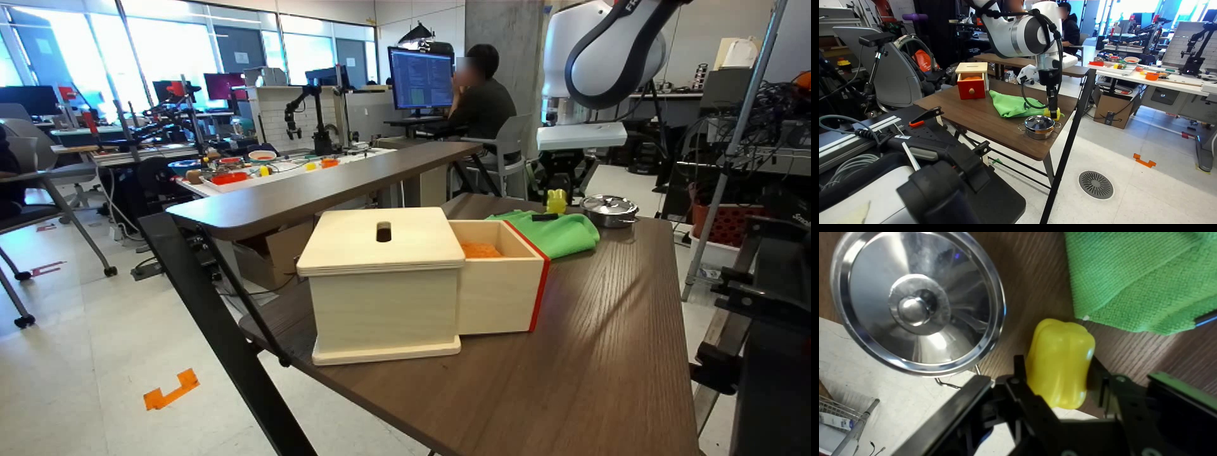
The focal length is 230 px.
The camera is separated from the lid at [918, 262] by 11.9cm.
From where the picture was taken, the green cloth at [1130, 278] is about 13.7cm away.
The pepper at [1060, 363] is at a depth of 14.3cm.
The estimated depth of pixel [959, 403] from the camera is 10.4cm.
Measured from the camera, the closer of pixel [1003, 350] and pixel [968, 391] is pixel [968, 391].
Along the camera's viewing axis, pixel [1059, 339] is 13.9cm out.
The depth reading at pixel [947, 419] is 9.4cm.
